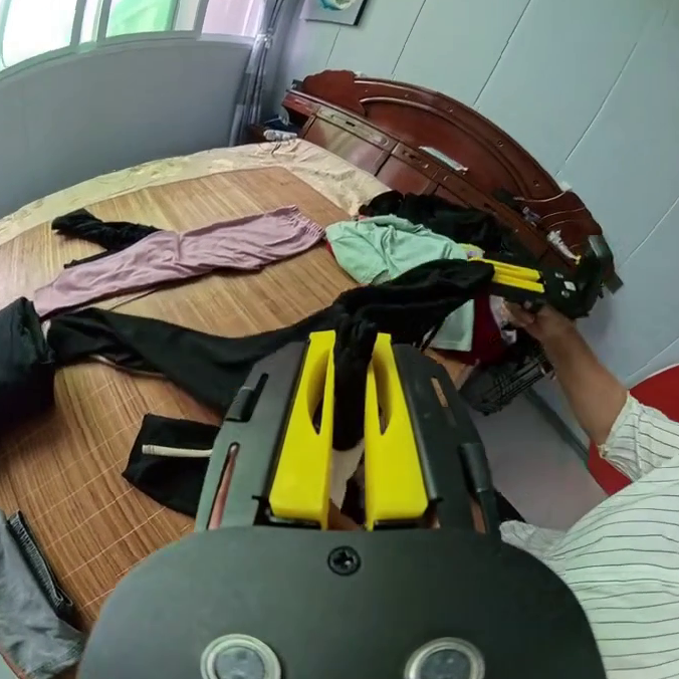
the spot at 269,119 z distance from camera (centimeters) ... 196
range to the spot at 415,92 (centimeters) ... 135
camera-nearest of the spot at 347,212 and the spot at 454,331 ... spot at 454,331
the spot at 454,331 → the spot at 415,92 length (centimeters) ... 160
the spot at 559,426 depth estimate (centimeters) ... 176
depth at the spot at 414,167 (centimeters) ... 146
